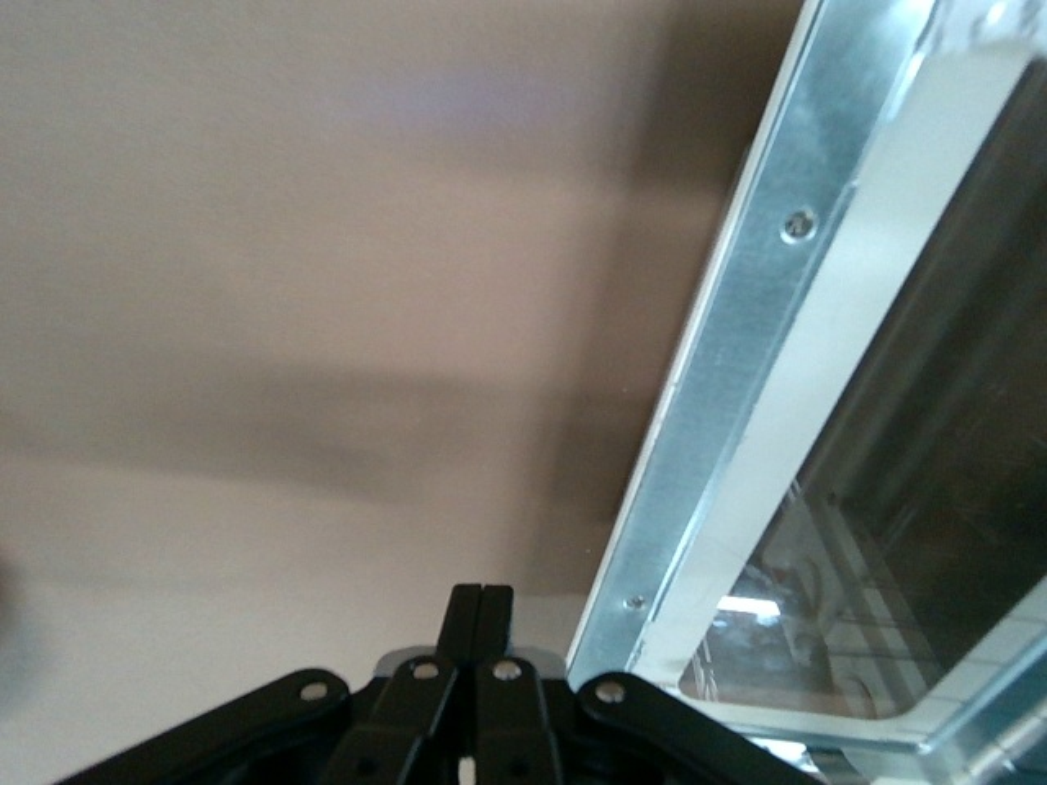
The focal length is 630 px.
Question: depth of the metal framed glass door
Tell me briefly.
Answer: About 23.4 centimetres.

